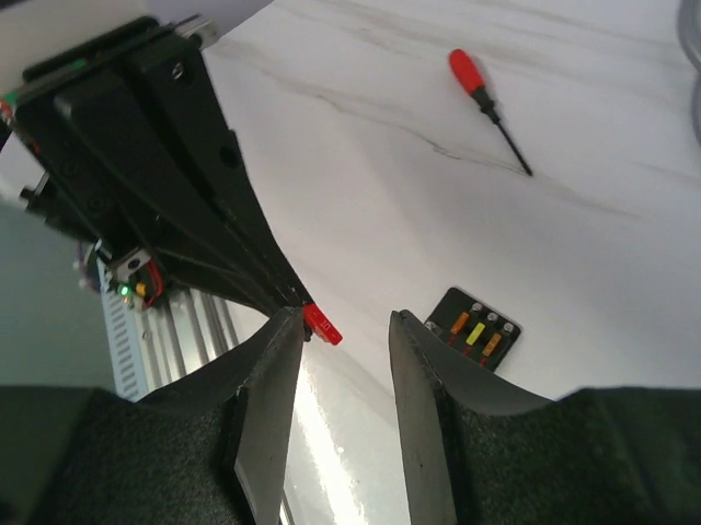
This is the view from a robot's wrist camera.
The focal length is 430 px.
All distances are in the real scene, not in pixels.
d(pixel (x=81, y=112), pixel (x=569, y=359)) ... 34.4cm
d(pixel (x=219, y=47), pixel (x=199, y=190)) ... 57.8cm
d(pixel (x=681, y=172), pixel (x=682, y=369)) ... 16.2cm
